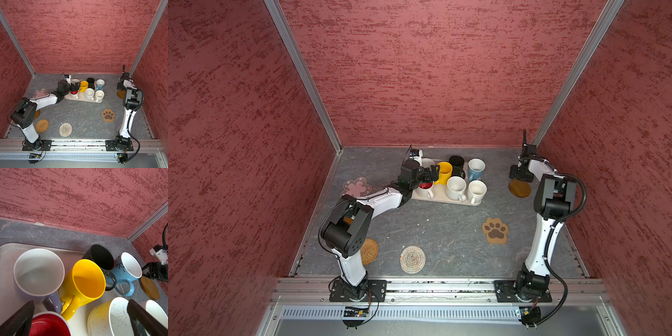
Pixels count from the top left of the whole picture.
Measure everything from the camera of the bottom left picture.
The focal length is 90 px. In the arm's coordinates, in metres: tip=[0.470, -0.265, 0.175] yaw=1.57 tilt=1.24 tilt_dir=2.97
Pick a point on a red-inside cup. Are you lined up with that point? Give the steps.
Red-inside cup: pixel (49, 325)
Going straight down, the gripper lands at: (54, 320)
Gap right in the image ≈ 0.003 m
Gap up in the image ≈ 0.000 m
Image right, in the arm's axes = (cos(yaw), sin(yaw)) = (cos(1.57), sin(1.57)) = (0.001, 1.000)
Image up, in the arm's axes = (-sin(yaw), cos(yaw)) = (-1.000, 0.001)
Move = gap right × image right + gap up × image up = 0.003 × (0.001, 1.000) + 0.000 × (-1.000, 0.001) = (0.000, 0.003) m
Goal = tip + move = (0.470, -0.265) + (0.000, 0.003) = (0.470, -0.262) m
Distance to move = √(0.000² + 0.003²) = 0.003 m
Lined up (within 0.02 m)? 0.003 < 0.02, so yes
